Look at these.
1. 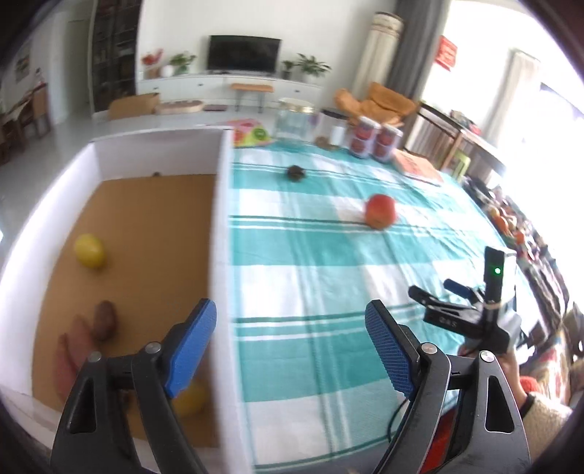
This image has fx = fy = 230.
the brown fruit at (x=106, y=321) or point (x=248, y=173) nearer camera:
The brown fruit at (x=106, y=321).
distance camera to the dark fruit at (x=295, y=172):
44.3 cm.
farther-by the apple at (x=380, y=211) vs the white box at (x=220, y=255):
18.6 cm.
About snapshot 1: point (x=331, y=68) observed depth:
219.9 cm.
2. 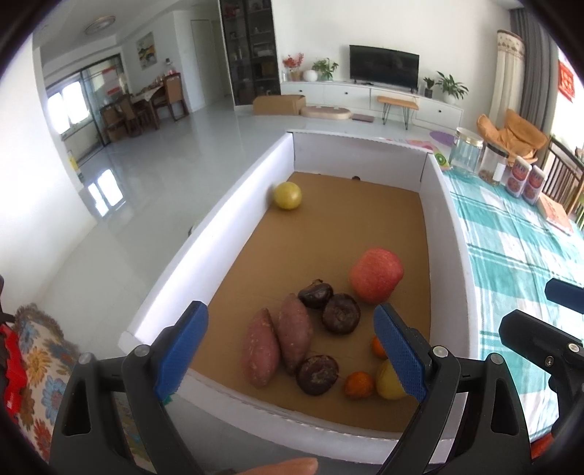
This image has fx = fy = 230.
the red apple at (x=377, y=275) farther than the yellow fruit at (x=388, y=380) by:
6.4 cm.
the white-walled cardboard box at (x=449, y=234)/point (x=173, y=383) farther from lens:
The white-walled cardboard box at (x=449, y=234).
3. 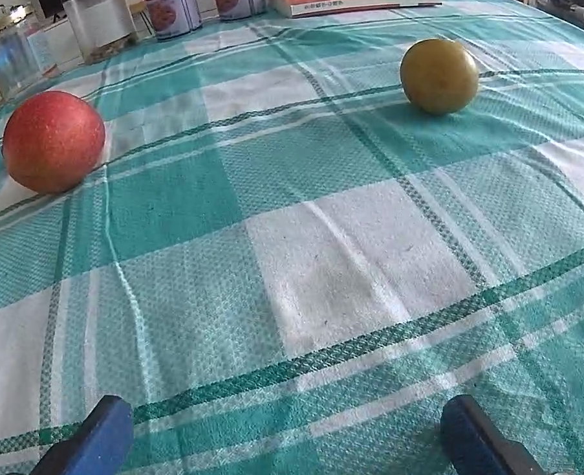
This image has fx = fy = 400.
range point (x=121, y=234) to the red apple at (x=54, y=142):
7.2 cm.
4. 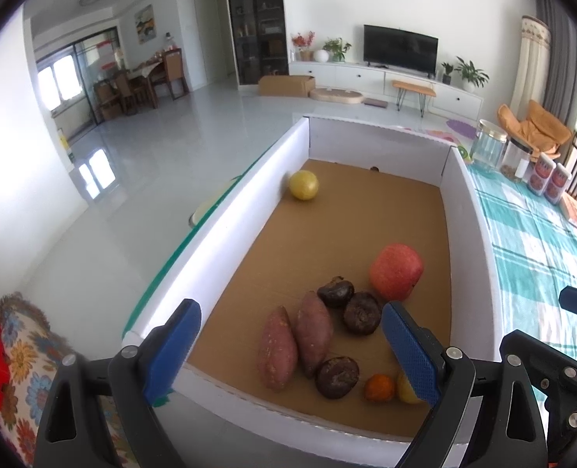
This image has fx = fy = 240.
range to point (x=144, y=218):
128.5 cm.
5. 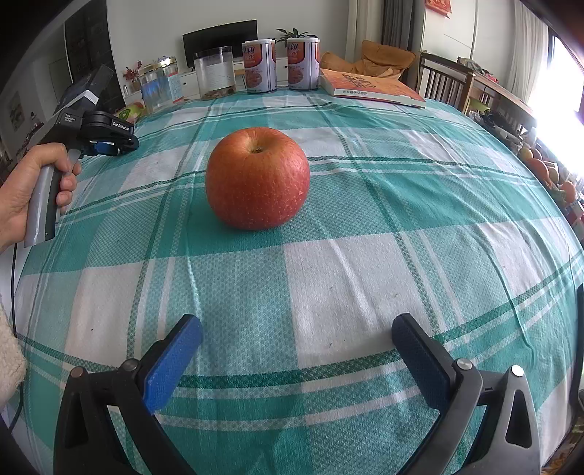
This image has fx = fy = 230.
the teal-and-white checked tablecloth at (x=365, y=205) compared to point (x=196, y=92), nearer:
The teal-and-white checked tablecloth at (x=365, y=205).
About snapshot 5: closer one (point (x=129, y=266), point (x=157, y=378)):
Point (x=157, y=378).
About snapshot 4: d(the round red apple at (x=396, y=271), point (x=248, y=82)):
339.3 cm.
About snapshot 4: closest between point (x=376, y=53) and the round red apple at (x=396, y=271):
The round red apple at (x=396, y=271).
